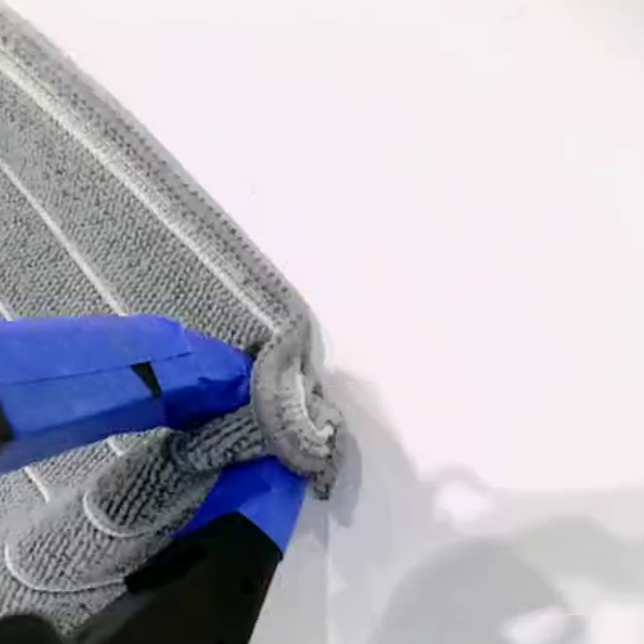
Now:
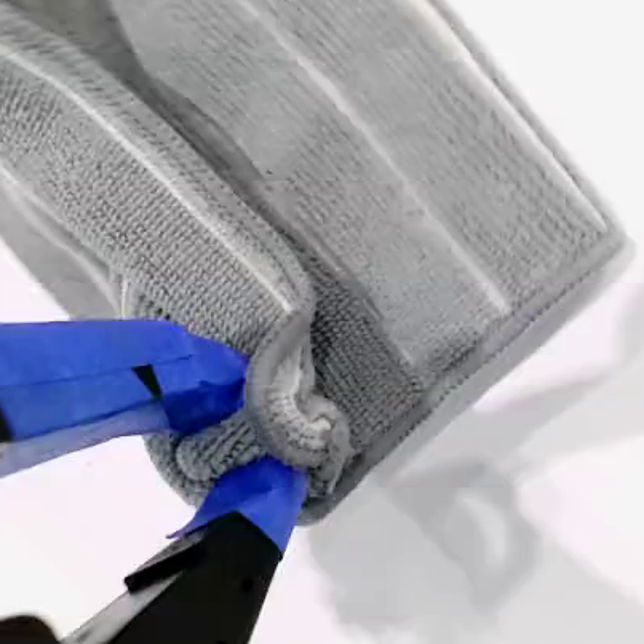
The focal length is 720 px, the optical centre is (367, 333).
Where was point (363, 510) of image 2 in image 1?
out of view
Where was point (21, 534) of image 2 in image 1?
out of view
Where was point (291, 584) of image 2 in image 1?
out of view
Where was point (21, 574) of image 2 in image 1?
out of view
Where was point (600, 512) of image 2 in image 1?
out of view
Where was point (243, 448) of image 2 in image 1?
moved
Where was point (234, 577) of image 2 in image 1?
on the gripper
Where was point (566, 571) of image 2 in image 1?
out of view
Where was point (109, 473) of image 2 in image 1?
out of view
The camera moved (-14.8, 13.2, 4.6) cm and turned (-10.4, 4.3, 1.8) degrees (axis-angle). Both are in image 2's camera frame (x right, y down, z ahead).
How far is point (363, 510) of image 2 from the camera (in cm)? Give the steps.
Match in image 1: out of view, so can't triangulate
Depth by eye ≈ 20.5 cm
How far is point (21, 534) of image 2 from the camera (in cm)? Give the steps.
Match in image 1: out of view, so can't triangulate
Depth by eye ≈ 26.9 cm
